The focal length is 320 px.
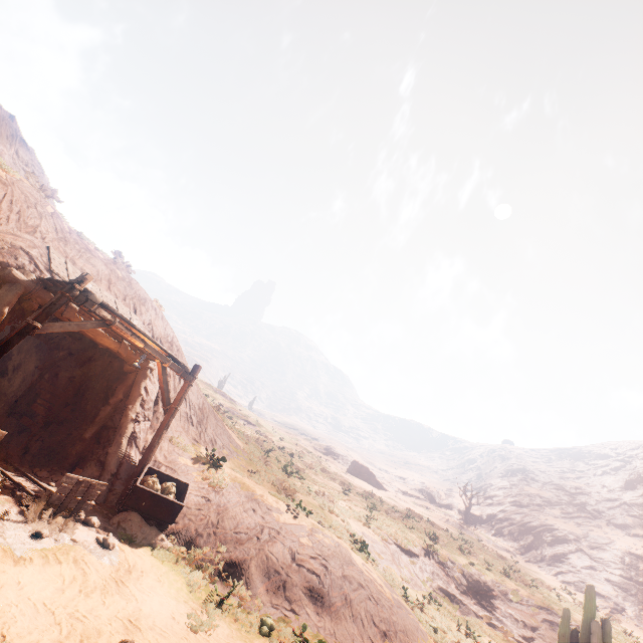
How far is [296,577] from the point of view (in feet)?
30.4

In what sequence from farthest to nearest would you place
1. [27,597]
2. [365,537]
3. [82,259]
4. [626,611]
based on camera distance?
[626,611] → [365,537] → [82,259] → [27,597]

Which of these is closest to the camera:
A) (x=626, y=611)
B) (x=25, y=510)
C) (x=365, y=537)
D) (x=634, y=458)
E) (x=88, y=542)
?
(x=25, y=510)

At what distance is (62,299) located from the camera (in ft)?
24.9

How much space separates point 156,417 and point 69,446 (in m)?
2.86

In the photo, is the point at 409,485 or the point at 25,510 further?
the point at 409,485

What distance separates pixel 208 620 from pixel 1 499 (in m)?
5.08

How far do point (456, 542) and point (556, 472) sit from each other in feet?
176

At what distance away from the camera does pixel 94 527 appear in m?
7.88

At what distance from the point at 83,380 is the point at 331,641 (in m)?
11.9

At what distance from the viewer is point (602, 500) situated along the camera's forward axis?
5494 cm

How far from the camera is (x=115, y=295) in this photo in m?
13.0

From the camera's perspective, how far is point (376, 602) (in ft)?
33.1

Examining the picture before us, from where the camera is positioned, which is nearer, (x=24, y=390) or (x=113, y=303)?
(x=113, y=303)

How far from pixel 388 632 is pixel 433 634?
9.60 ft

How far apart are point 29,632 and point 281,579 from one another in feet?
20.7

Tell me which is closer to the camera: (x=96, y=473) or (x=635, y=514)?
(x=96, y=473)

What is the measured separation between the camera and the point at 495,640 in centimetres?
1565

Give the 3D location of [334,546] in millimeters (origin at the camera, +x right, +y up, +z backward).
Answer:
(429, -7666, -10977)

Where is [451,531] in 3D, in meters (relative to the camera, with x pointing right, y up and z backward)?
(14.91, -24.12, -36.84)

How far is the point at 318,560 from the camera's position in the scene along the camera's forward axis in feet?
32.9

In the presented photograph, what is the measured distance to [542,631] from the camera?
57.2ft

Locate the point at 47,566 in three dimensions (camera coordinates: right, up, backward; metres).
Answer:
(-4.98, -4.45, -5.84)
